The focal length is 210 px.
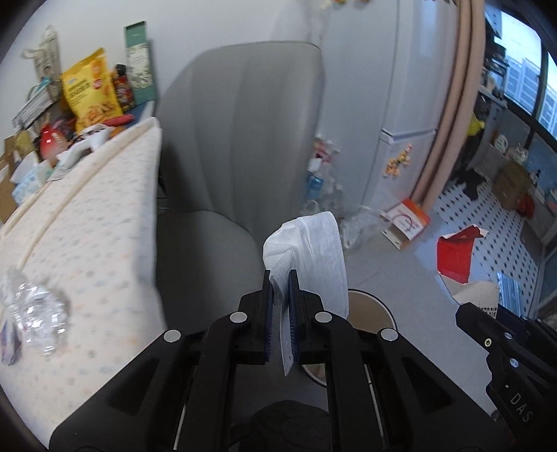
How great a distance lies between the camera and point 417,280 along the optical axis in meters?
0.903

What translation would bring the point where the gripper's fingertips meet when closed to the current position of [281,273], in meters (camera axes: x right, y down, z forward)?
(0.002, -0.004, -0.004)

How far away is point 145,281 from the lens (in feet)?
0.565

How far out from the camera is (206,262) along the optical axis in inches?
20.08

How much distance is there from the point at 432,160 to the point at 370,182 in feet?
1.504

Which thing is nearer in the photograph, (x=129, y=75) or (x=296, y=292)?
(x=296, y=292)

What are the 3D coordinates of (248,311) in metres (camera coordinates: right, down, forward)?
(-0.013, 0.039, 0.087)

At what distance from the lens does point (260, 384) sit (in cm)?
56.1

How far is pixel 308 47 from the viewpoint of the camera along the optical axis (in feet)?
0.900

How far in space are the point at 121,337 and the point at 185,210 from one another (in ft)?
1.813

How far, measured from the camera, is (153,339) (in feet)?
0.448

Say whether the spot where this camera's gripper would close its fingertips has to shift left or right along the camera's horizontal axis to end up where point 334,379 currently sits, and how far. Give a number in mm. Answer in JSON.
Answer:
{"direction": "right", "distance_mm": 16}

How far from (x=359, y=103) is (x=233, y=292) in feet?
2.675

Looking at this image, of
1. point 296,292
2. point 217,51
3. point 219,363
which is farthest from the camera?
point 217,51

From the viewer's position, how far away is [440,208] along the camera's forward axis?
1238mm

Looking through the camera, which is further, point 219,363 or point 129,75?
point 129,75

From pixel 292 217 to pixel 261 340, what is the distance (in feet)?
0.934

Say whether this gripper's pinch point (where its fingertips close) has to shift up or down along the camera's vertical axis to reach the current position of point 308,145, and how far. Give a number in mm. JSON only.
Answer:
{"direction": "up", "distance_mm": 142}

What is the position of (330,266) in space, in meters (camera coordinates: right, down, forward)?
(0.039, 0.032, 0.153)

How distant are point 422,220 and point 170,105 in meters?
1.265

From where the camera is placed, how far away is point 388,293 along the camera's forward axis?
0.871 metres

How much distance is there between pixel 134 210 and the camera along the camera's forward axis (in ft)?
0.728

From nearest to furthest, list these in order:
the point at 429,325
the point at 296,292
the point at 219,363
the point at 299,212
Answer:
the point at 219,363 → the point at 296,292 → the point at 299,212 → the point at 429,325

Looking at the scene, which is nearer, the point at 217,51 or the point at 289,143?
the point at 289,143

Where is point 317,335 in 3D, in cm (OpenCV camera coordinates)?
(1.5, 4.3, 7.3)

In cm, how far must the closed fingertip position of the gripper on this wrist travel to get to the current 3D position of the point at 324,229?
5.5

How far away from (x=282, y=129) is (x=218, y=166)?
0.265 metres
